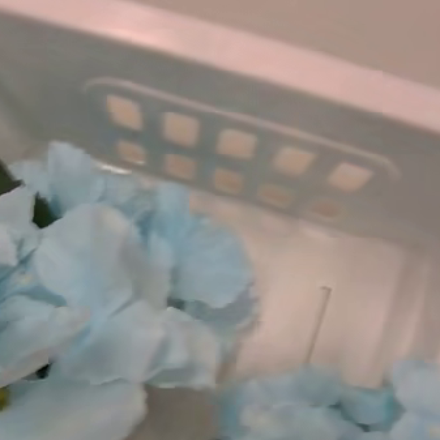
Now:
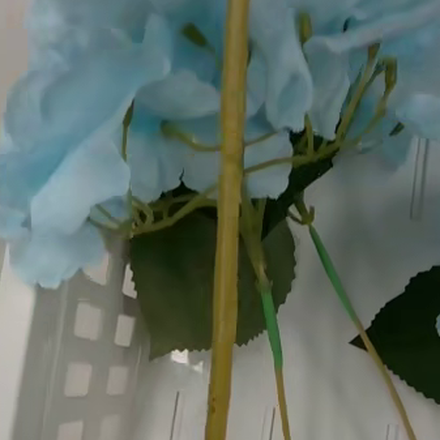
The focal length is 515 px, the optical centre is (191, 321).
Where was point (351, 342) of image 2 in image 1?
out of view
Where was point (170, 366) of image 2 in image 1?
out of view
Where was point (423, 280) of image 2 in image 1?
out of view
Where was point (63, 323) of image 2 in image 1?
out of view
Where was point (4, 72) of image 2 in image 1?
out of view
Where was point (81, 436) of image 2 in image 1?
out of view
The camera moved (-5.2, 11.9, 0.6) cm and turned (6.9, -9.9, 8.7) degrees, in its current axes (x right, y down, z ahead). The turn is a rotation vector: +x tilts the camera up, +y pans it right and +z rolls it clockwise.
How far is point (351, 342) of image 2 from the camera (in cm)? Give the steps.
Same point in image 1: out of view, so can't triangulate
Estimated depth: about 25.7 cm
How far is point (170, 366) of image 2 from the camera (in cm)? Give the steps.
Same point in image 1: out of view, so can't triangulate
Estimated depth: about 27.4 cm
